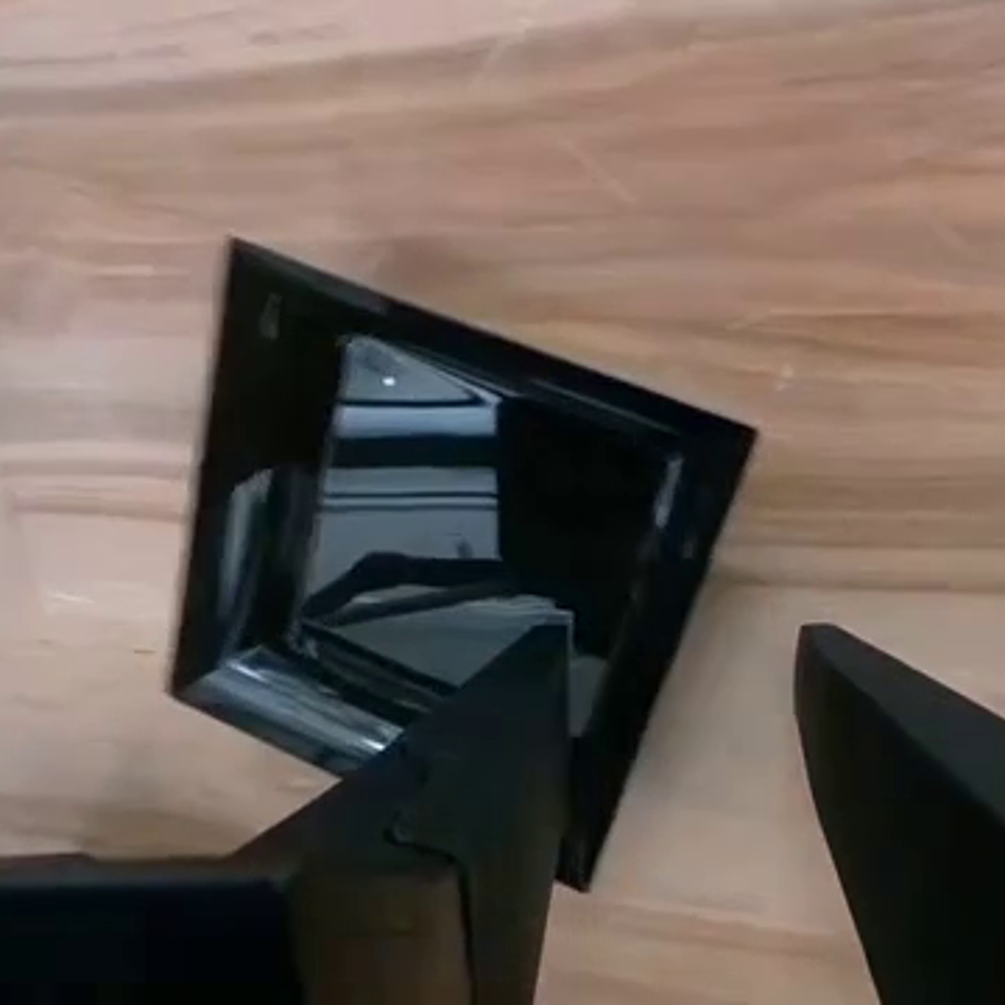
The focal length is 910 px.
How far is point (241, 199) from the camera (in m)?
0.119
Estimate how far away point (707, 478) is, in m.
0.105
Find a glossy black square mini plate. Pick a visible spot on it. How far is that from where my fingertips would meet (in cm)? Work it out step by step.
Where the fingertips would meet: at (698, 657), depth: about 10.9 cm
Glossy black square mini plate: at (459, 492), depth: about 11.8 cm
Forward = object depth - fingertip depth = 11.8 - 10.9 = 0.9 cm
Right of the fingertips: about -3.0 cm
Down from the fingertips: about -2.0 cm
Straight-line distance = sqrt(forward^2 + right^2 + down^2) = sqrt(0.9^2 + (-3.0)^2 + (-2.0)^2) = 3.7 cm
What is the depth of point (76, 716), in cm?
15.2
